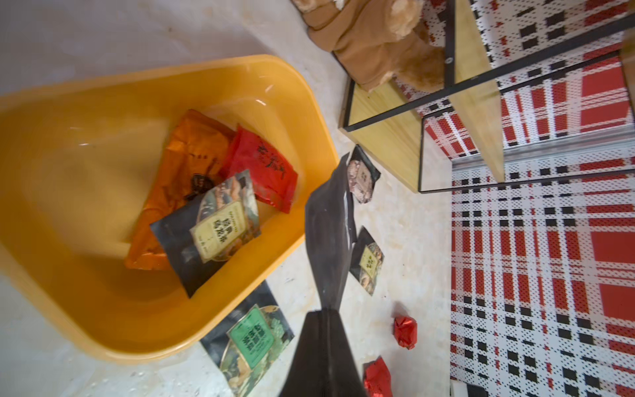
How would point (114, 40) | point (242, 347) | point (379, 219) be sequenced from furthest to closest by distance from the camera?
point (379, 219) → point (242, 347) → point (114, 40)

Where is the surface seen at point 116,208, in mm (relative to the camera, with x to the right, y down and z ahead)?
(-163, 9, 177)

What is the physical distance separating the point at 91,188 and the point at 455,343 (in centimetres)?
89.4

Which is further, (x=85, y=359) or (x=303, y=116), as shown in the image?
(x=303, y=116)

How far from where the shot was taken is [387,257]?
1.470 feet

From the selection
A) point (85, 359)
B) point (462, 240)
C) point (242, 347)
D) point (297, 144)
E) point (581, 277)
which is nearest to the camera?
point (85, 359)

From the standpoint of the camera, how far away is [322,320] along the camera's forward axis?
0.085m

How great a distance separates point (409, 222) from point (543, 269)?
41.3cm

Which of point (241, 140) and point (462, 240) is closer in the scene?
point (241, 140)

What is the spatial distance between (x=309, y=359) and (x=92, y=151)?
21.4 cm

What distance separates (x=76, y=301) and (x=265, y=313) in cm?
16.5

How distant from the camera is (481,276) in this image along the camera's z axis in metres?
0.687

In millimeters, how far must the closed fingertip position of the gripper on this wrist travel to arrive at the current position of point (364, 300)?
325

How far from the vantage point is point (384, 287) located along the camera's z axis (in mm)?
433

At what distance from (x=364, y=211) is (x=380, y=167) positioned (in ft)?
0.341

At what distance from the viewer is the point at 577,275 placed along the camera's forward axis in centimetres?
55.0

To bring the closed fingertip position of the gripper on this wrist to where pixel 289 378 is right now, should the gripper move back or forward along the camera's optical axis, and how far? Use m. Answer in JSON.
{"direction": "back", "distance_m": 0.035}

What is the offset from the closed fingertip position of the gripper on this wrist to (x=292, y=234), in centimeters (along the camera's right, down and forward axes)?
(-2.9, -1.3, 13.6)

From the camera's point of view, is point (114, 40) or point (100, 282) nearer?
point (100, 282)

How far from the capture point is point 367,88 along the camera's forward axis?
1.253 ft

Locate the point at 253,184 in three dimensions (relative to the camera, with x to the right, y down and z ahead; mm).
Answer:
(-67, -11, 225)

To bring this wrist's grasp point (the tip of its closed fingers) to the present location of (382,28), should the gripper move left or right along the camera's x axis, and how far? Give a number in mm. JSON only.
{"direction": "right", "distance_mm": 77}

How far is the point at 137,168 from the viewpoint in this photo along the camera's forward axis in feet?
0.615

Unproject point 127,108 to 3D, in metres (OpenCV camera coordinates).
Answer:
(-0.138, -0.059, 0.159)

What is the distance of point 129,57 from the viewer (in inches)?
7.56

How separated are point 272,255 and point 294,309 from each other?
11.8 centimetres

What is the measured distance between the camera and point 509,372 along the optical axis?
0.589 metres
